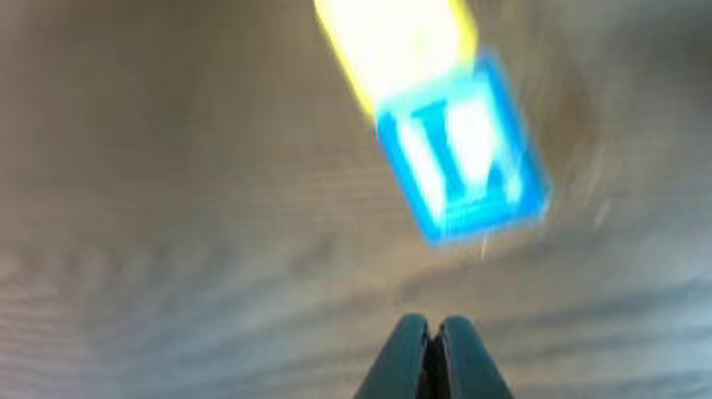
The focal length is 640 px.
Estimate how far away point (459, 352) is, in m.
0.078
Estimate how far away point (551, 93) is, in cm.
14.2
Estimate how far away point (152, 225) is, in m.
0.226
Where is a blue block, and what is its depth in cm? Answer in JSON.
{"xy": [457, 140], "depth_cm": 12.1}
